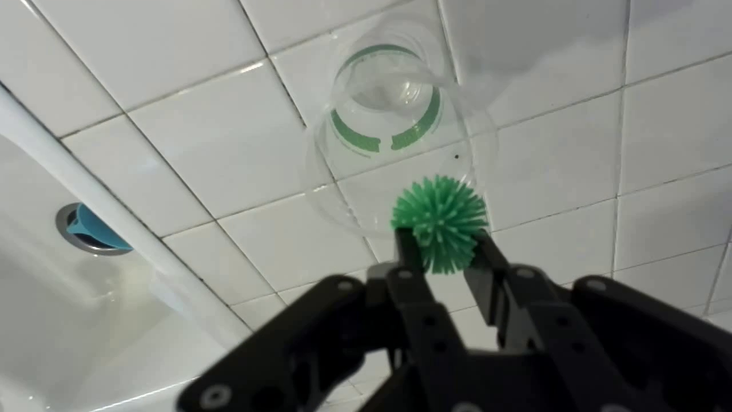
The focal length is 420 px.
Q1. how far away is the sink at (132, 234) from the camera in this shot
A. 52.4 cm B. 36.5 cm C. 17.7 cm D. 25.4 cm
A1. B

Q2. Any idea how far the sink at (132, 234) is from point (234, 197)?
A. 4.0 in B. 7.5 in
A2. A

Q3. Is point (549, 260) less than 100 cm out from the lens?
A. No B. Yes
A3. B

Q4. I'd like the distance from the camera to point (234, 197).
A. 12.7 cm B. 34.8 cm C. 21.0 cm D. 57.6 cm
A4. B

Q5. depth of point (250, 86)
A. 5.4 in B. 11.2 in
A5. B

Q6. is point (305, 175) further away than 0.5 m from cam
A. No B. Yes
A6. A

